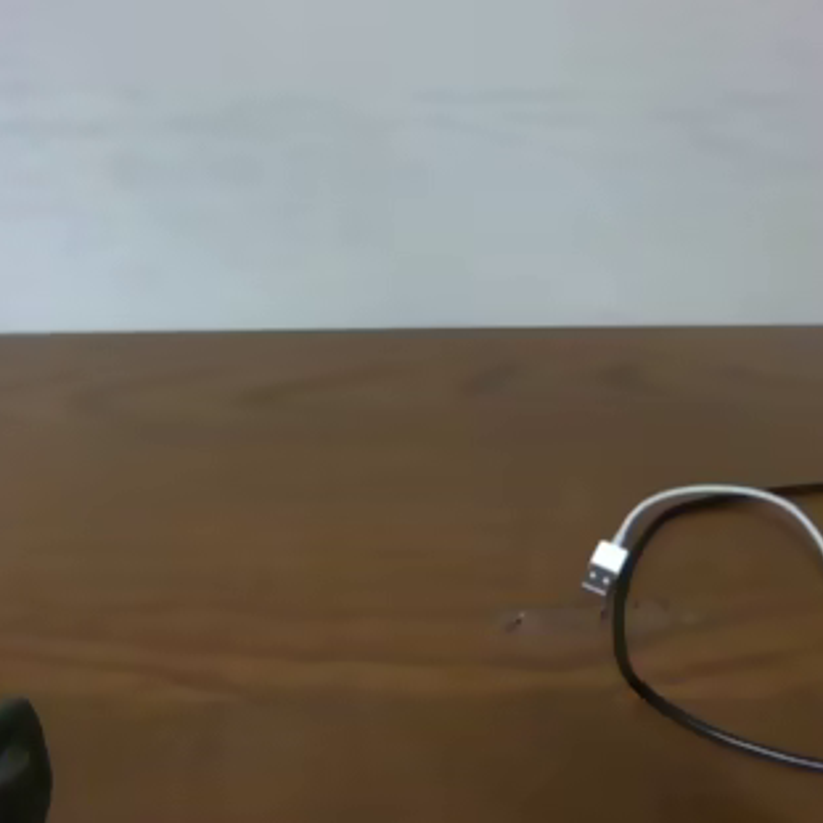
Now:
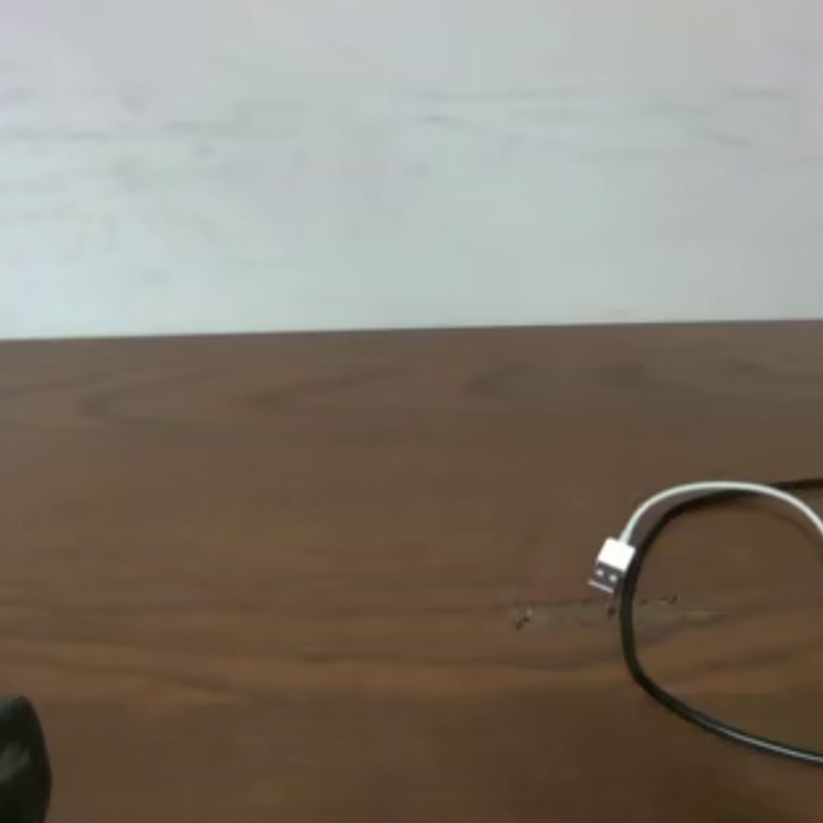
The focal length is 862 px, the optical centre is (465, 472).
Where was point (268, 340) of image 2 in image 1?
[264, 338]
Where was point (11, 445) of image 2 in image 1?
[5, 441]
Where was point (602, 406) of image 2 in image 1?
[597, 408]
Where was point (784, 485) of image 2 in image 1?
[778, 490]
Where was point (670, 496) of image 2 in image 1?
[664, 498]
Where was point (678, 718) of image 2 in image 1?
[671, 721]
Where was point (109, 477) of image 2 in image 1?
[103, 474]
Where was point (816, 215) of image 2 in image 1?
[812, 221]
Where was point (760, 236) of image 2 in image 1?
[757, 241]
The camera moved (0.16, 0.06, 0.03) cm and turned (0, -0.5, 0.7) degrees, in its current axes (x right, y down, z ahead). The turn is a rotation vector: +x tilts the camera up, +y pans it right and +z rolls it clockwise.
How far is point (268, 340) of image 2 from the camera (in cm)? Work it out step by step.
Same point in image 1: (264, 338)
Lens distortion: small
Corrected for the turn = (264, 338) rotated by (0, 0.5, -0.7) degrees = (270, 341)
Disparity in x = 270 - 268 = 2 px, too small to triangulate
Depth by eye: about 60.8 cm
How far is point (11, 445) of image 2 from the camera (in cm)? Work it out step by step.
Same point in image 1: (5, 441)
Lens distortion: small
Corrected for the turn = (5, 441) rotated by (0, 0.5, -0.7) degrees = (14, 447)
Disparity in x = 14 - 11 = 3 px, too small to triangulate
Depth by eye: about 49.1 cm
